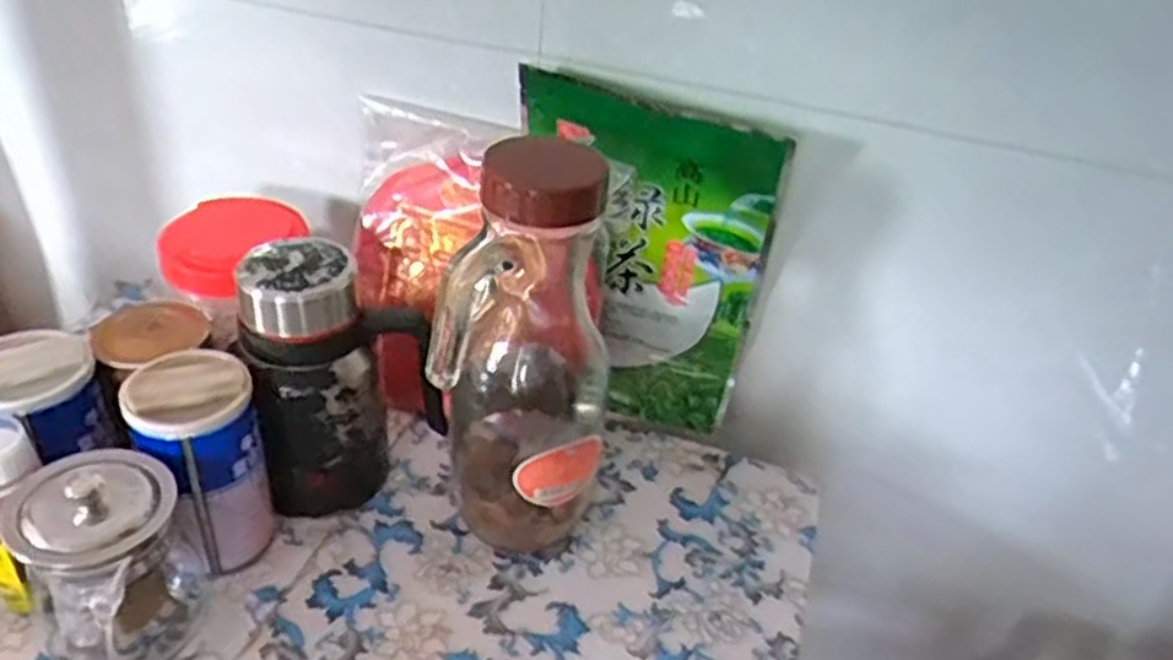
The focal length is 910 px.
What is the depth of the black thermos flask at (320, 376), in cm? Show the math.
Edge pixels: (324, 237), (324, 516)
Actual size ≈ 17.2 cm
Apparent size = 516 - 237 = 279 px
Depth = focal length * actual size / apparent size = 910 * 17.2 / 279 = 56.1 cm
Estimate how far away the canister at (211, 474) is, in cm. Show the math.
Edge pixels: (167, 354), (242, 568)
Actual size ≈ 13.2 cm
Apparent size = sqrt((242 - 167)^2 + (568 - 354)^2) = 227 px
Depth = focal length * actual size / apparent size = 910 * 13.2 / 227 = 52.9 cm
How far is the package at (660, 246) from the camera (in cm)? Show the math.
Edge pixels: (655, 98), (655, 423)
Actual size ≈ 22.3 cm
Apparent size = 423 - 98 = 325 px
Depth = focal length * actual size / apparent size = 910 * 22.3 / 325 = 62.4 cm
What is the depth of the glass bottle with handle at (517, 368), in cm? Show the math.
Edge pixels: (517, 136), (517, 551)
Actual size ≈ 24.2 cm
Apparent size = 551 - 136 = 415 px
Depth = focal length * actual size / apparent size = 910 * 24.2 / 415 = 53.1 cm
